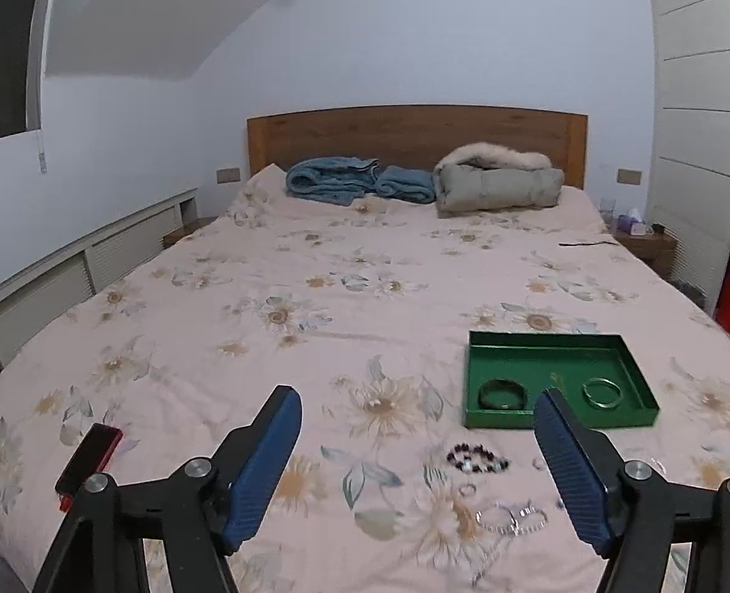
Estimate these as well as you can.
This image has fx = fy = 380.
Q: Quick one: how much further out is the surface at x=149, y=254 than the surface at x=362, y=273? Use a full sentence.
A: The camera's distance to the surface at x=149, y=254 is greater than its distance to the surface at x=362, y=273 by 0.82 m.
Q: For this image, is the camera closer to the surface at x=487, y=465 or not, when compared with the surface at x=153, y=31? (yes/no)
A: Yes
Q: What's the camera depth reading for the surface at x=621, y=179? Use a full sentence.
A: As far as I can tell, the surface at x=621, y=179 is 1.74 m from the camera.
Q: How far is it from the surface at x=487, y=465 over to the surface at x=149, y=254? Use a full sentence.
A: distance from the surface at x=487, y=465 to the surface at x=149, y=254 is roughly 2.02 m
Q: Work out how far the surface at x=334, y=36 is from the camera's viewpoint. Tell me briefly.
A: The camera depth at the surface at x=334, y=36 is 1.71 m.
